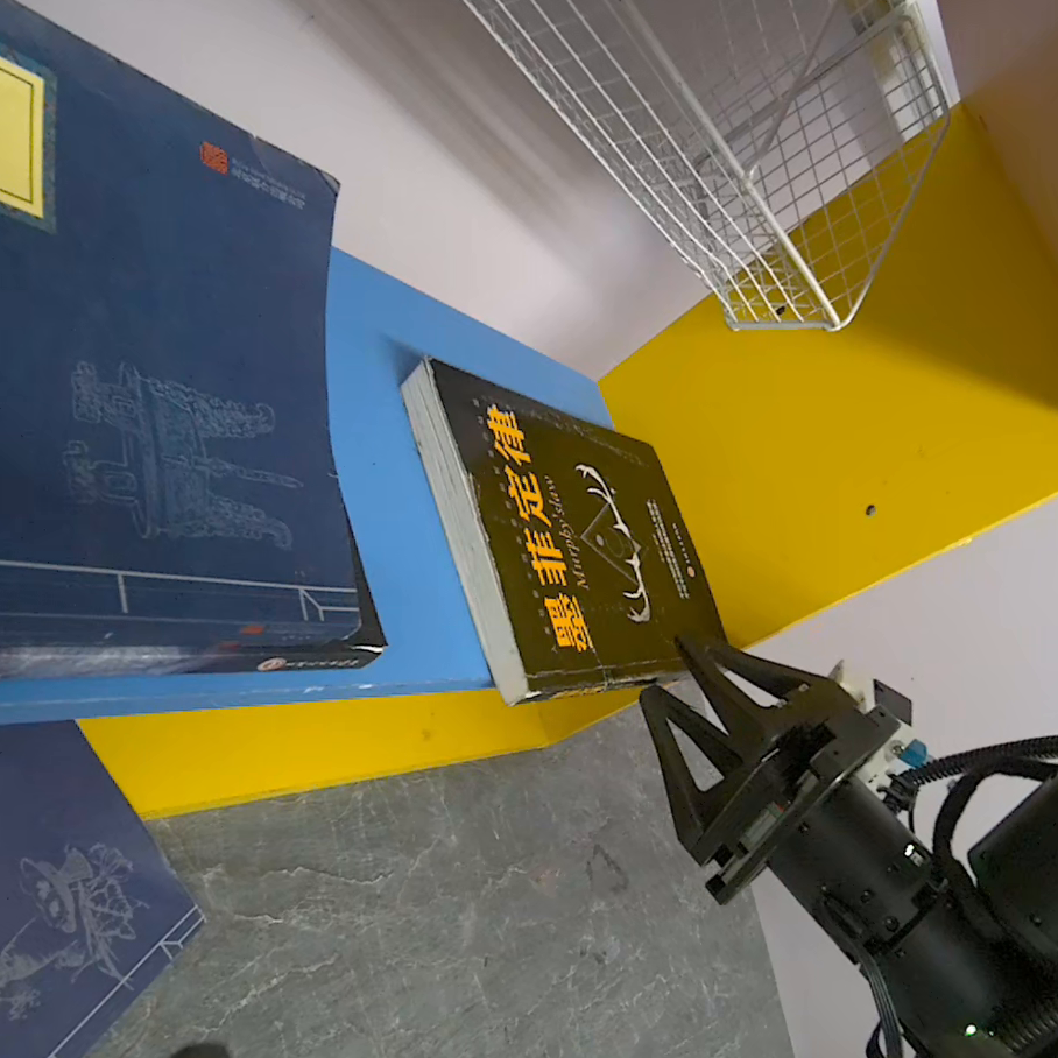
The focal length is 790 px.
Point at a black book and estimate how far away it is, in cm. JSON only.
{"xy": [559, 515], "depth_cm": 38.4}
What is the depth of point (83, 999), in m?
0.286
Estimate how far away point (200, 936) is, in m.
0.337
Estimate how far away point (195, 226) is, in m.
0.208
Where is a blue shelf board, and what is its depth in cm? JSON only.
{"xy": [396, 325], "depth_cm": 37.4}
